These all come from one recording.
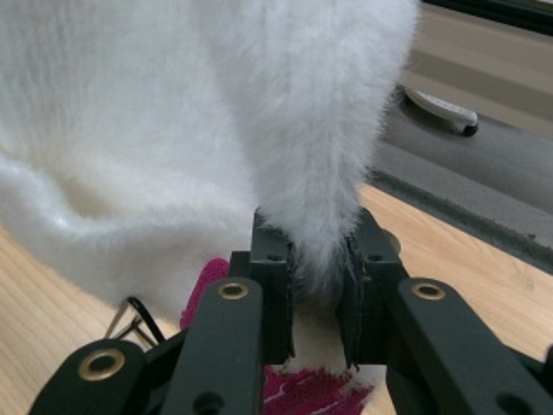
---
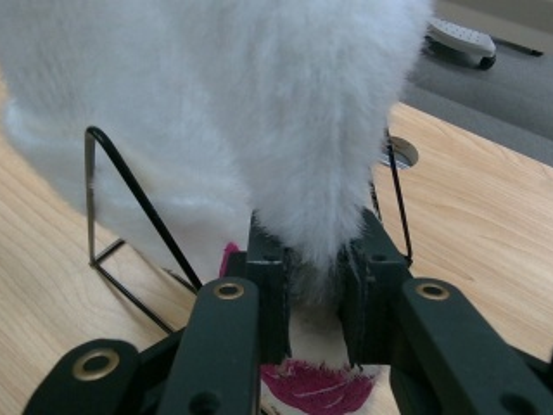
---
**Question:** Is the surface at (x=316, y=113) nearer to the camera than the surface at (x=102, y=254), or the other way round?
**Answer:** The surface at (x=316, y=113).

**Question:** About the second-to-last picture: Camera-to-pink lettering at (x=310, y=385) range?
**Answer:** 98mm.

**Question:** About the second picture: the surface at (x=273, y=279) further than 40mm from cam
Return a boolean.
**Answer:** True

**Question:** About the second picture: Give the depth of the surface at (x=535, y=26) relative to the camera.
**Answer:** 1082mm.

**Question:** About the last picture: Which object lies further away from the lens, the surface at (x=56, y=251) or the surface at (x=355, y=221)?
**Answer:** The surface at (x=56, y=251).

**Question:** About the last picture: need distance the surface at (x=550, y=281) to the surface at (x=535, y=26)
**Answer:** 1117mm.

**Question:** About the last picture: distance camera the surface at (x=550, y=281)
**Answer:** 295mm.

